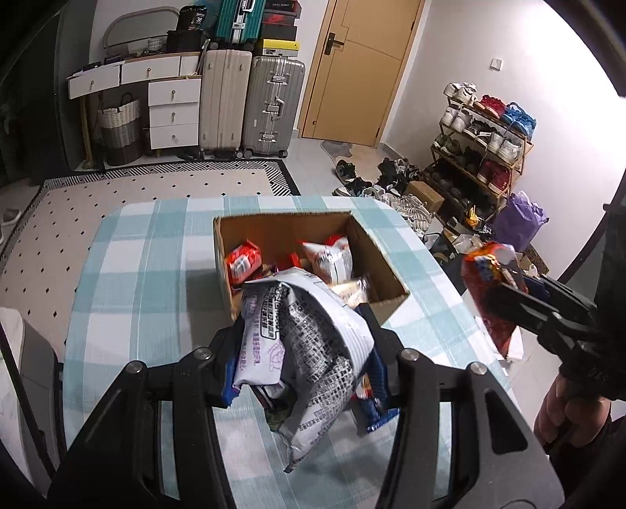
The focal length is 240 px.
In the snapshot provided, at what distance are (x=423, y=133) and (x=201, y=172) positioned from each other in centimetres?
192.9

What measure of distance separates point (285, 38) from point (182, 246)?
5.230 feet

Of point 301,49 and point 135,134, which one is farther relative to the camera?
point 301,49

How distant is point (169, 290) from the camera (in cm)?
30.5

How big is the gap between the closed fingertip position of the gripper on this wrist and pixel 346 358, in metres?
0.053

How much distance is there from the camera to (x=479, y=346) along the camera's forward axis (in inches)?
13.28

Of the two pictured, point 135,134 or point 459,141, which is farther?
point 459,141

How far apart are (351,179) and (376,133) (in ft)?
3.935

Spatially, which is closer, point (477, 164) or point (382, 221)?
point (382, 221)

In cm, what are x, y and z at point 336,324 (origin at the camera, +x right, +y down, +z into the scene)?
(1.0, 2.8, 8.1)

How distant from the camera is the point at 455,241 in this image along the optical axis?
3.313 ft

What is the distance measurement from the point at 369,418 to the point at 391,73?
2614 mm

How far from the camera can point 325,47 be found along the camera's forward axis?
152.7 cm

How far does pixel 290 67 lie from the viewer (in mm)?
1204

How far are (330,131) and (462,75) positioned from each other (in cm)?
141.2

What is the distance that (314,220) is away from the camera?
1.116 ft

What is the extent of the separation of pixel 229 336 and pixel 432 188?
1847mm

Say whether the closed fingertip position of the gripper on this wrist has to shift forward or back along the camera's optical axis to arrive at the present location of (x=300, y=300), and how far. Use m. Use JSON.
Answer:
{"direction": "back", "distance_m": 0.043}

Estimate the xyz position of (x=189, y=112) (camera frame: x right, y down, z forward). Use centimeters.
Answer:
(-74.6, -85.2, 123.1)

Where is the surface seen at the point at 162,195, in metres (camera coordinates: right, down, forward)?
(-0.784, -0.277, 1.124)

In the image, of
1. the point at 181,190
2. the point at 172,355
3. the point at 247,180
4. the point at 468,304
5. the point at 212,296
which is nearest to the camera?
the point at 172,355

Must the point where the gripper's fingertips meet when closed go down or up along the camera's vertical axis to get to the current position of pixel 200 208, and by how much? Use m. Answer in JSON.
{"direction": "up", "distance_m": 0.110}

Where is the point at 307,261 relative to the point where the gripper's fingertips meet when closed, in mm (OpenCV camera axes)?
(1, -13, 215)

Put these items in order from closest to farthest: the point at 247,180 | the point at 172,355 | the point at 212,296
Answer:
the point at 172,355
the point at 212,296
the point at 247,180

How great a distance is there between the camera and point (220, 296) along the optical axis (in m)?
0.322

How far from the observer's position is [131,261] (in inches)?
12.50

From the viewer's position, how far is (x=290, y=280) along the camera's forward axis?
9.3cm
